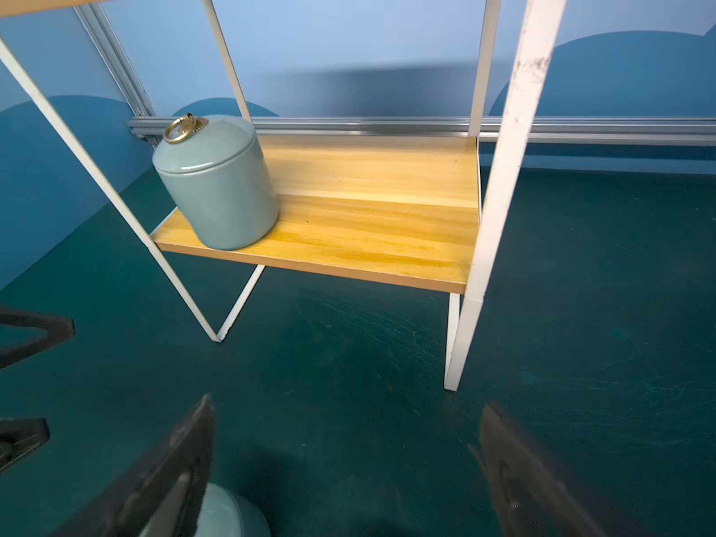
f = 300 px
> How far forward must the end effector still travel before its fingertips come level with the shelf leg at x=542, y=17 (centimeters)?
Approximately 6.7 centimeters.
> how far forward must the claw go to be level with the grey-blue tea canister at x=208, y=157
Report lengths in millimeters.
It's 161 millimeters.
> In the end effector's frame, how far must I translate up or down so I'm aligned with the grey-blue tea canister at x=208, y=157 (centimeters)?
The gripper should go 5.1 centimeters up.
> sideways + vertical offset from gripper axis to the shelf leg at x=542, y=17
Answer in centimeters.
The gripper should go 7.0 centimeters right and 11.1 centimeters up.
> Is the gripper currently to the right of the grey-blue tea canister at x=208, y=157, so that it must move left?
yep
